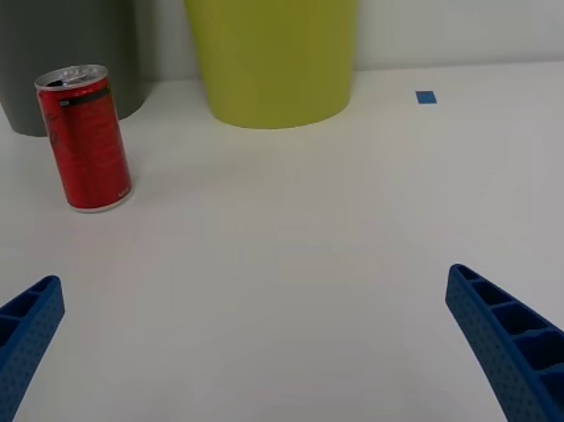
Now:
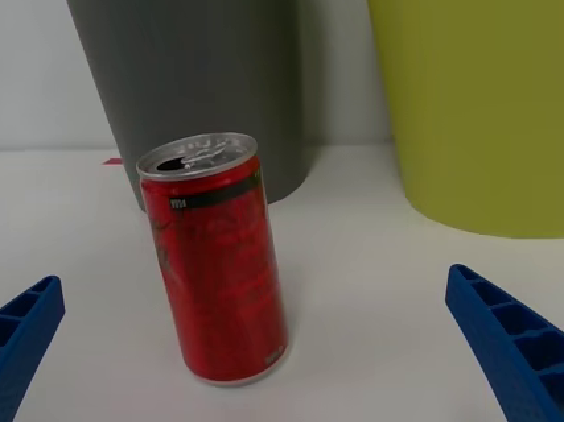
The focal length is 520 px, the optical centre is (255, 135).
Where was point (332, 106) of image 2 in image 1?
[161, 51]
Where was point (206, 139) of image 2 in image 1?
[75, 69]
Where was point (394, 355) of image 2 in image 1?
[191, 187]
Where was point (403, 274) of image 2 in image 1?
[201, 152]
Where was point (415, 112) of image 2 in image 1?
[209, 53]
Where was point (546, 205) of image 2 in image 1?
[283, 107]
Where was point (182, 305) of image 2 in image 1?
[68, 164]
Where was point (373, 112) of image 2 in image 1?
[191, 55]
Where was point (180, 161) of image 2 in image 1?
[60, 81]
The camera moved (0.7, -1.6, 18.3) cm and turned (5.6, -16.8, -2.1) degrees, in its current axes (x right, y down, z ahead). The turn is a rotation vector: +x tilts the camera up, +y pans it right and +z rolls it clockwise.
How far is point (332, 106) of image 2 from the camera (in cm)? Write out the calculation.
In image 1: (161, 51)
Lens distortion: small
With the camera's turn undone = (161, 51) rotated by (-5.6, 16.8, 2.1) degrees = (317, 103)
Disparity in x = 317 − 332 = -15 px
Pixels from centre = 317 − 255 = 62 px
Depth = (focal length × move right − pixels from centre × move ahead) / disparity = (520 × 0.7 − 62 × 18.3) / (-15) = (364 − 1134.6) / (-15) = -770.6 / (-15) = 51.4 cm
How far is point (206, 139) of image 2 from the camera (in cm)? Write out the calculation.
In image 1: (75, 69)
Lens distortion: small
With the camera's turn undone = (75, 69) rotated by (-5.6, 16.8, 2.1) degrees = (236, 119)
Disparity in x = 236 − 206 = 30 px
Pixels from centre = 236 − 255 = -19 px
Depth = (focal length × move right − pixels from centre × move ahead) / disparity = (520 × 0.7 − (-19) × 18.3) / 30 = (364 − (-347.7)) / 30 = 711.7 / 30 = 23.7 cm
